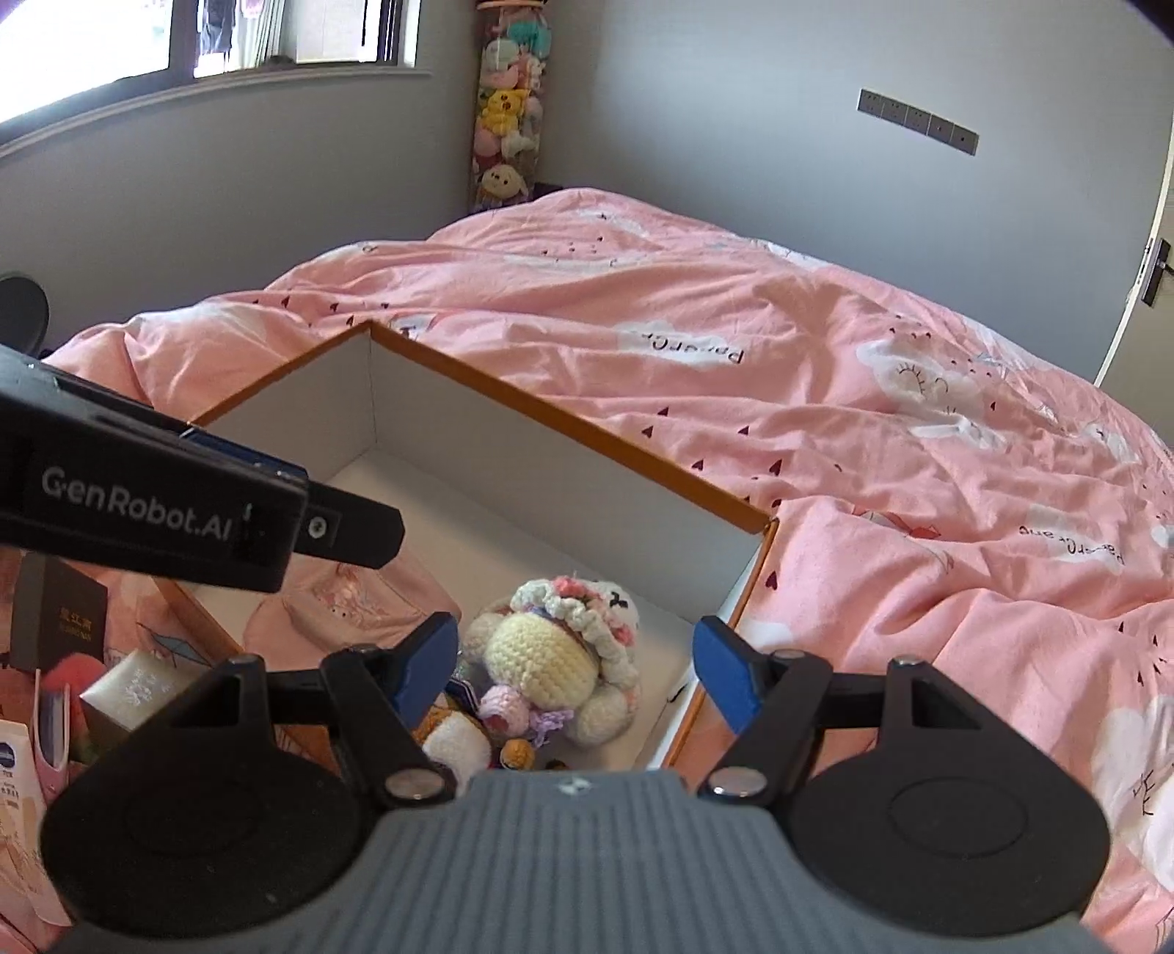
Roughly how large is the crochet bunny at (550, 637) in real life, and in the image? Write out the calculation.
Physical span ≈ 6.9 cm
Opposite edges: (550, 580), (550, 732)
Span in the image = 732 − 580 = 152 px
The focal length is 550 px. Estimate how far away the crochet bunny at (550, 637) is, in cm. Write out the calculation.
Distance = focal length × physical span ÷ span in the image = 550 × 6.9 ÷ 152 = 25.0 cm
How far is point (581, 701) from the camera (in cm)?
23.8
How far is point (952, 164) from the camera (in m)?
1.278
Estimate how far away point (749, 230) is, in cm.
180.3
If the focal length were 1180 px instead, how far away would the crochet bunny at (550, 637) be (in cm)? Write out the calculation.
Distance = focal length × physical span ÷ span in the image = 1180 × 6.9 ÷ 152 = 53.6 cm
